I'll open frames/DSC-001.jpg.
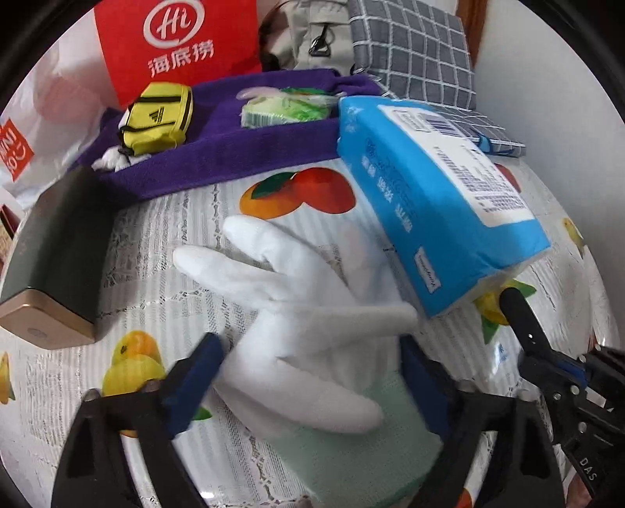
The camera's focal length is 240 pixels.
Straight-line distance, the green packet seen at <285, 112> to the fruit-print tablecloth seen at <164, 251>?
153 mm
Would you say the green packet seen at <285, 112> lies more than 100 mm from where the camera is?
yes
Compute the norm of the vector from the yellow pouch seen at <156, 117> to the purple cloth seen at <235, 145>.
142 mm
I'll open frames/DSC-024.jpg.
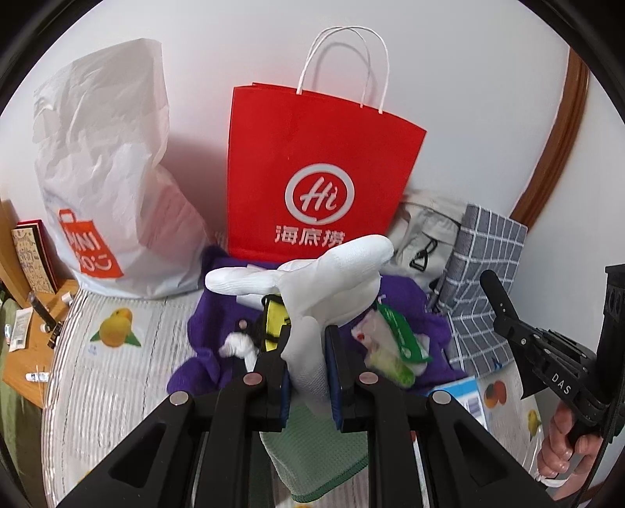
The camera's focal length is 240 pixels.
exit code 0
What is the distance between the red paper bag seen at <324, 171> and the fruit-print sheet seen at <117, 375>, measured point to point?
363 mm
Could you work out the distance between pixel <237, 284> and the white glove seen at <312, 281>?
51 mm
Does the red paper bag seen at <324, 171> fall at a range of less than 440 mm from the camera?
yes
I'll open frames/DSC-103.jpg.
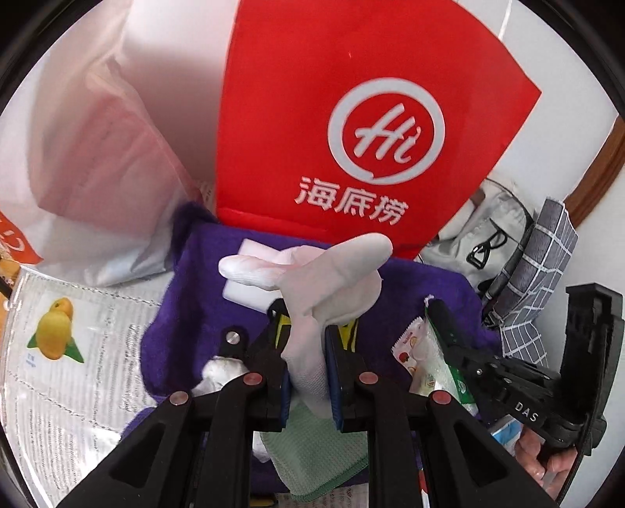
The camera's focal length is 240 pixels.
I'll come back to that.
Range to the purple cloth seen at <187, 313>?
167 mm
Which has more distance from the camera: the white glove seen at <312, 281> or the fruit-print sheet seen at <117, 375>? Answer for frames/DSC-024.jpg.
the fruit-print sheet
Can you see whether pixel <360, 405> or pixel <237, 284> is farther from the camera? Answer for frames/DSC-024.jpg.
pixel <237, 284>
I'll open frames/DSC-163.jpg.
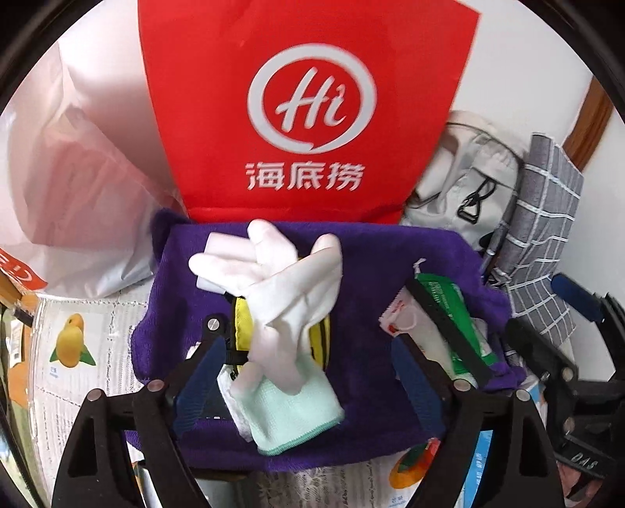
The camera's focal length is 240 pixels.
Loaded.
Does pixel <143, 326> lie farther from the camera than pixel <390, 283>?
no
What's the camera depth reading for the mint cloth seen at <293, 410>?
144 mm
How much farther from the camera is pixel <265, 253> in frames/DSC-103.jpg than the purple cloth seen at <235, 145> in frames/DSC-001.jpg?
32 mm
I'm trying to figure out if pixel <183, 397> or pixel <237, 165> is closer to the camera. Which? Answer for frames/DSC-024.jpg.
pixel <183, 397>
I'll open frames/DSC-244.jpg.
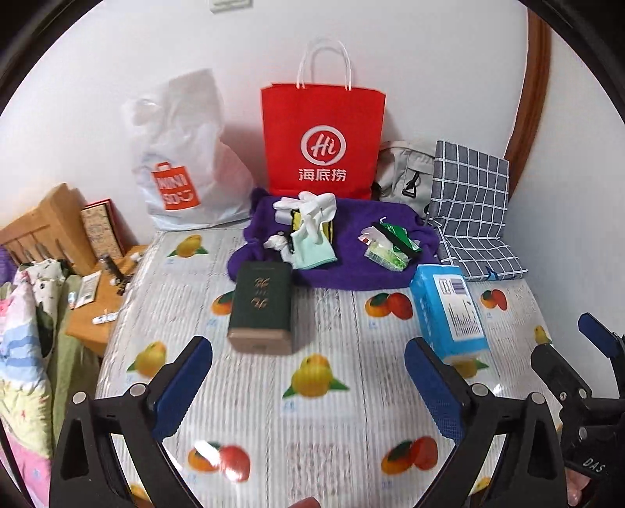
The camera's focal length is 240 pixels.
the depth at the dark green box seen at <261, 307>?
298 mm
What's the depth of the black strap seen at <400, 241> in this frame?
425 mm
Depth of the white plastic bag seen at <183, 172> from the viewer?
346 mm
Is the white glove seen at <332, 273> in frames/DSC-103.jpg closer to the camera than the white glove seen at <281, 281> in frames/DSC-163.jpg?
yes
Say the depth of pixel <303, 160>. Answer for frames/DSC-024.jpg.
248 mm
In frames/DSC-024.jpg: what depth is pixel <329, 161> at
251 mm
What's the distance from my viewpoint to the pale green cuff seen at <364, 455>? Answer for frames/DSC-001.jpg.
86 mm
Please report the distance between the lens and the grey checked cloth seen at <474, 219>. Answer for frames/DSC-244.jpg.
471 mm
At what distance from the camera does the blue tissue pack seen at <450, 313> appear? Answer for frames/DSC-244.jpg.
302 mm
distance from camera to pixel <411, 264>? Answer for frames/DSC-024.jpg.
388 mm
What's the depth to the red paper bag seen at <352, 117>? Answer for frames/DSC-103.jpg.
129 mm
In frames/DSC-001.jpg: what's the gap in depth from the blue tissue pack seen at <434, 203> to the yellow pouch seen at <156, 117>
92 mm
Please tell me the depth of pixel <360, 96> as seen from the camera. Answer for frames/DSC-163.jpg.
128 mm
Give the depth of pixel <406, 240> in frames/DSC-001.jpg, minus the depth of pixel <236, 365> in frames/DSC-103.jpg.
-29 mm
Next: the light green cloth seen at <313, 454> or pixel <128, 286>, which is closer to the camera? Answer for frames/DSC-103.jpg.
the light green cloth seen at <313, 454>
